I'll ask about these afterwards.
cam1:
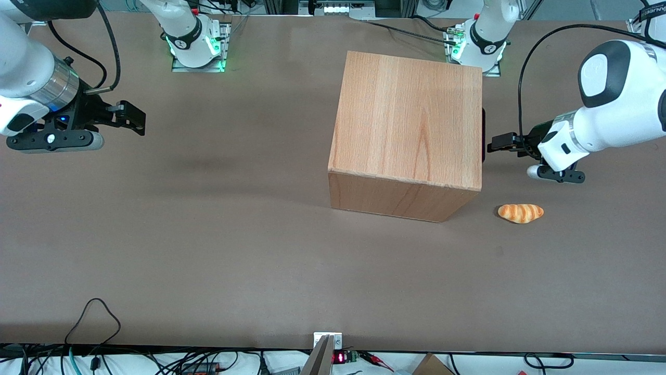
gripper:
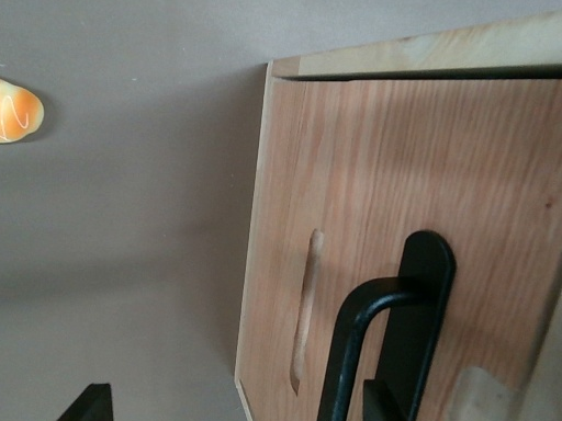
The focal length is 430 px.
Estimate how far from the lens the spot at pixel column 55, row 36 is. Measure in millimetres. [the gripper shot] Close to 328 millimeters.
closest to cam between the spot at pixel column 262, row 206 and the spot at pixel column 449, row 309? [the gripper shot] Should be the spot at pixel column 449, row 309.
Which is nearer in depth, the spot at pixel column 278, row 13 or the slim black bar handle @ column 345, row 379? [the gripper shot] That's the slim black bar handle @ column 345, row 379.
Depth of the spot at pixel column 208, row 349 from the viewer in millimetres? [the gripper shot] 444 millimeters.
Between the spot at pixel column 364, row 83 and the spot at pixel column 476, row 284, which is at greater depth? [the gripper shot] It would be the spot at pixel column 364, row 83.
